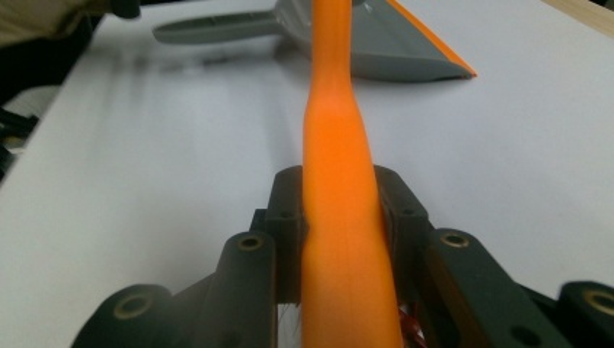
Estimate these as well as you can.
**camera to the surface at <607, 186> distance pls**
173 mm.

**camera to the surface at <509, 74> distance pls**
254 mm.

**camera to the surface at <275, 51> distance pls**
304 mm.

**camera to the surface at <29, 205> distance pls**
191 mm.

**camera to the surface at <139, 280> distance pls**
153 mm.

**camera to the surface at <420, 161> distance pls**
195 mm.

